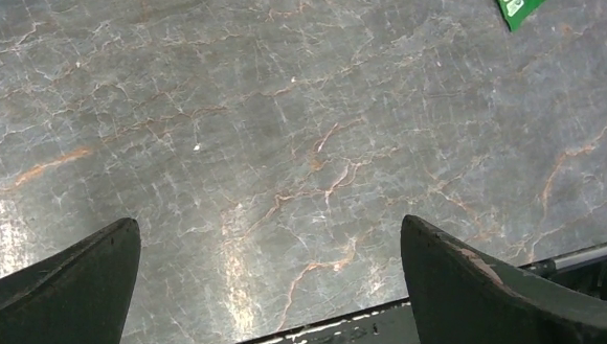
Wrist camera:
farther from camera (point 162,284 vs point 315,328) - Point 315,328.
point 458,26 distance to camera - 19.3 inches.
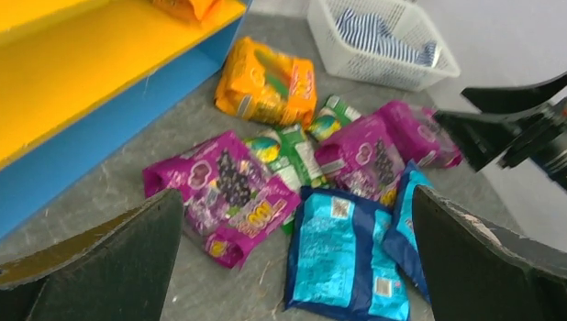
farther from camera (point 150,237 vs point 535,223) - Point 535,223.
point 78,43 distance to camera - 16.8 inches.
